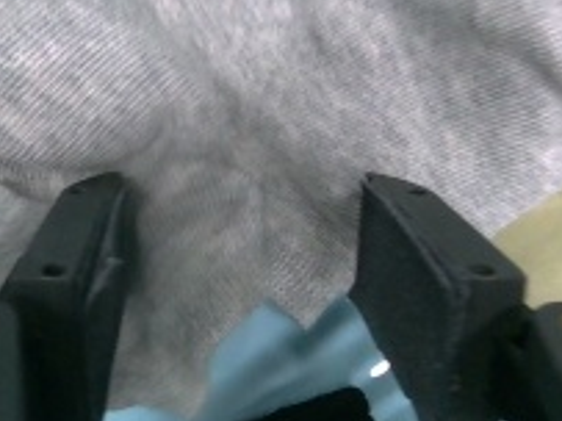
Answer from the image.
Checking: how far is the spot at pixel (x=485, y=286) from the spot at pixel (x=56, y=289)? [m] Format: JSON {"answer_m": 0.048}
Depth to the spot at pixel (x=245, y=45), please. [m] Format: JSON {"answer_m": 0.090}
Tell me which of the spot at pixel (x=56, y=289) and the spot at pixel (x=419, y=92) sits nearer to the lens. Format: JSON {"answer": "spot at pixel (x=56, y=289)"}
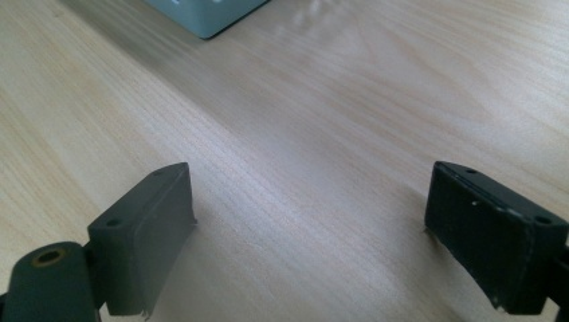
Checking: how far is the spot at pixel (x=81, y=203) from the spot at pixel (x=399, y=30)? [m] Format: JSON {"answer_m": 0.161}
Depth to the spot at pixel (x=399, y=30), please. [m] Format: JSON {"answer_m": 0.148}
Tell me which of the spot at pixel (x=258, y=185) and the spot at pixel (x=270, y=63) sits nearer to the lens. Format: JSON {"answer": "spot at pixel (x=258, y=185)"}
